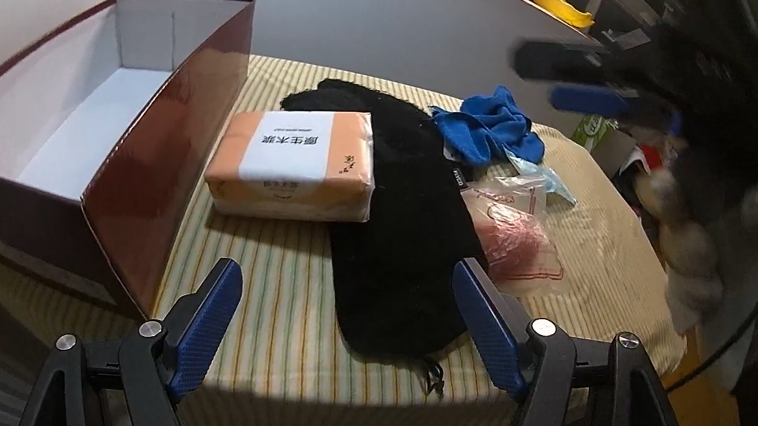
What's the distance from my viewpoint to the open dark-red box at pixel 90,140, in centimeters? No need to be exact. 23 cm.
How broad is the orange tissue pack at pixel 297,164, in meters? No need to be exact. 0.10 m.
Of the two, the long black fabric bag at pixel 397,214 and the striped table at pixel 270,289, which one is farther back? The long black fabric bag.
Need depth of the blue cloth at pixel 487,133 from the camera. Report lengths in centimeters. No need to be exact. 32 cm.
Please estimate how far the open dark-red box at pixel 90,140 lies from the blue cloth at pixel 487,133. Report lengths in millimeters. 397 mm.
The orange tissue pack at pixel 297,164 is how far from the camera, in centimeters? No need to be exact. 19 cm.
